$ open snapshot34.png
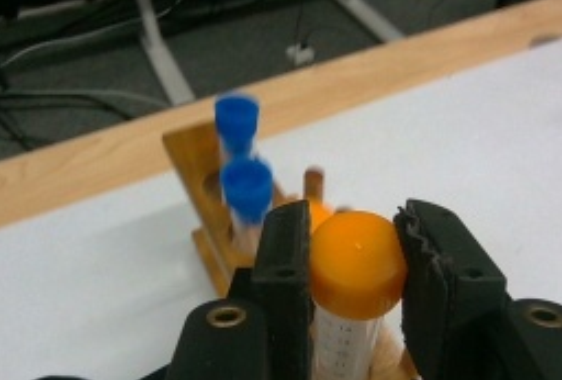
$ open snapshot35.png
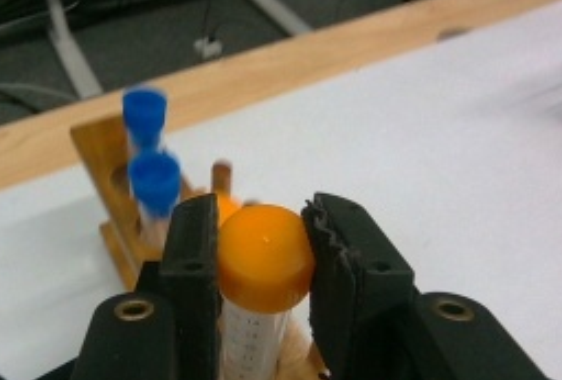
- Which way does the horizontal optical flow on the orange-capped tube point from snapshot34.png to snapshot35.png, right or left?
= left
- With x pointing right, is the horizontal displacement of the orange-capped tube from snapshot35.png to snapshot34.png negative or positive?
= positive
